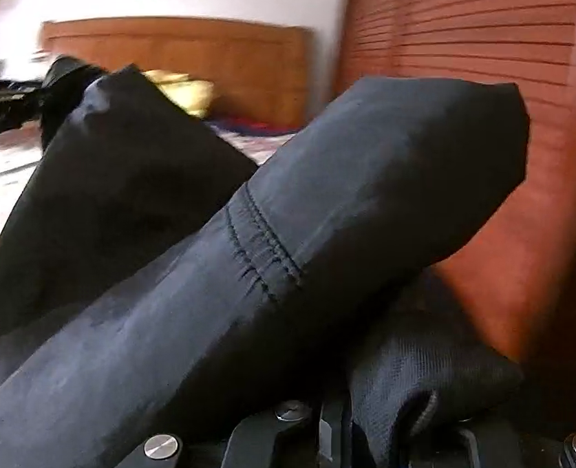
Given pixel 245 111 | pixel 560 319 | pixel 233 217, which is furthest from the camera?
pixel 245 111

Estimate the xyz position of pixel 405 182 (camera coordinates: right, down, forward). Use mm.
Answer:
(25, -11, 87)

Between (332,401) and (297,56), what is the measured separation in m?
2.06

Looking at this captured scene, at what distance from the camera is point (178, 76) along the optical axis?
1.78m

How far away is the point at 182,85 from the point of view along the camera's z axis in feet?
5.70

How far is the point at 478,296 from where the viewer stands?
0.54 metres

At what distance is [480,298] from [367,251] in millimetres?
522

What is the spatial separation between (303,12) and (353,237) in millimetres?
2137

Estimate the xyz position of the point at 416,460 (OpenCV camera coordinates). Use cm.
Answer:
(2.2, 4.3, 7.0)

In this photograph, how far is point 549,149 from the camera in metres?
0.39

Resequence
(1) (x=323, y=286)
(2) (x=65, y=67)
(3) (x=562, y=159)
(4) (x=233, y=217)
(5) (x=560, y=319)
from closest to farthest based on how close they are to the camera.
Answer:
(1) (x=323, y=286) < (4) (x=233, y=217) < (2) (x=65, y=67) < (3) (x=562, y=159) < (5) (x=560, y=319)

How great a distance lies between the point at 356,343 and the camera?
9.4 cm

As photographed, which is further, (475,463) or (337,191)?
(337,191)

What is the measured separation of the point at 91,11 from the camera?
1.83m

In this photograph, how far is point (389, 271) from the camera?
8.8cm

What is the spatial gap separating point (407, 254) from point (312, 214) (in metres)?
0.02

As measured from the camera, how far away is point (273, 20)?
192.6 centimetres

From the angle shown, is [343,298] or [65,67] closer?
[343,298]

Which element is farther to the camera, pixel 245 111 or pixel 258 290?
pixel 245 111

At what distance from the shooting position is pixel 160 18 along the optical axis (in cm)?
183.4

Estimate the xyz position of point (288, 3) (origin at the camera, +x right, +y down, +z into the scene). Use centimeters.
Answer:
(-3.9, -113.8, 189.6)

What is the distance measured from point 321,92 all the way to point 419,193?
2.11 metres
